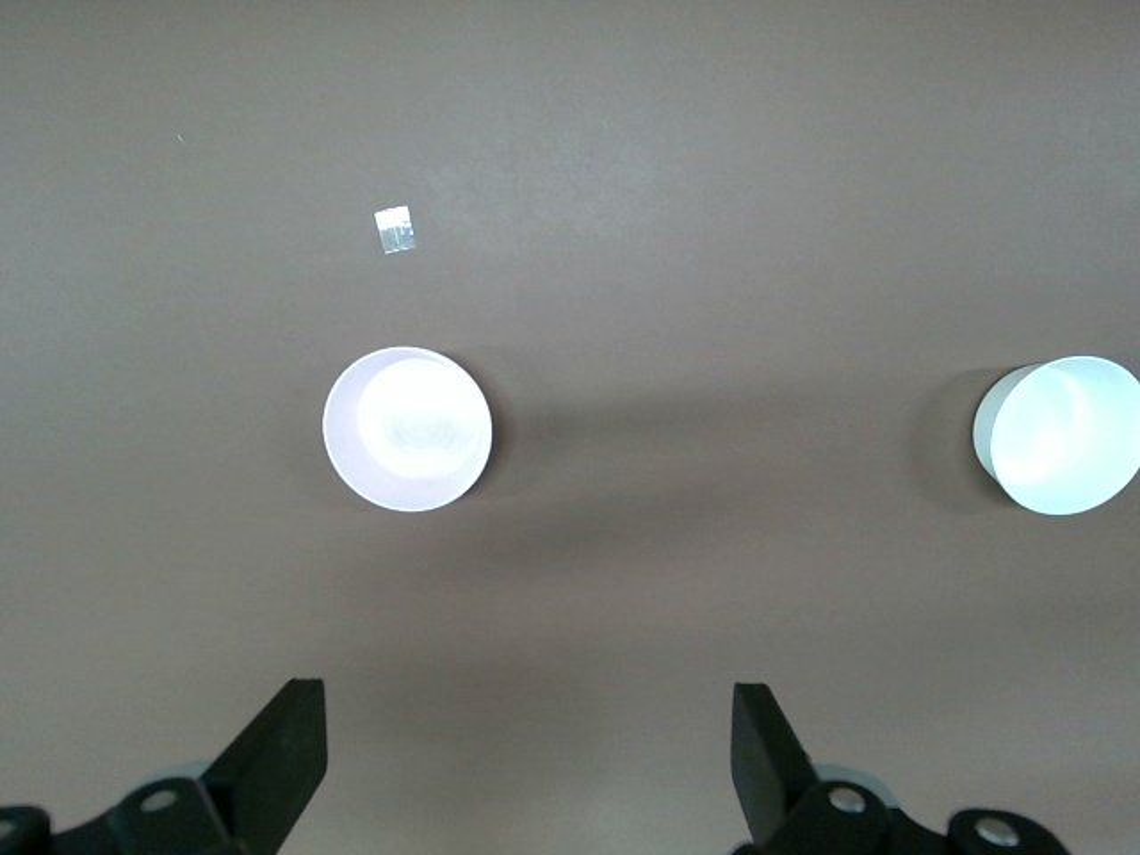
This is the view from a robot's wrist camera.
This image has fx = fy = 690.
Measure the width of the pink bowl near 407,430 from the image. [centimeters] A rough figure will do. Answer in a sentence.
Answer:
A grasp on the pink bowl near 407,430 requires a jaw opening of about 12 centimeters.
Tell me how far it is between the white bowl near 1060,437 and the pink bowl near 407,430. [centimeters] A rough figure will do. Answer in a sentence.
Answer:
The real-world distance between the white bowl near 1060,437 and the pink bowl near 407,430 is approximately 50 centimeters.
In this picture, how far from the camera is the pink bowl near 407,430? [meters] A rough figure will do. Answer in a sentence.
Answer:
The z-distance from the camera to the pink bowl near 407,430 is 0.53 meters.
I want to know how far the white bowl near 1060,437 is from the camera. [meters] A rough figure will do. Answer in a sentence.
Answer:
From the lens, the white bowl near 1060,437 is about 0.53 meters away.
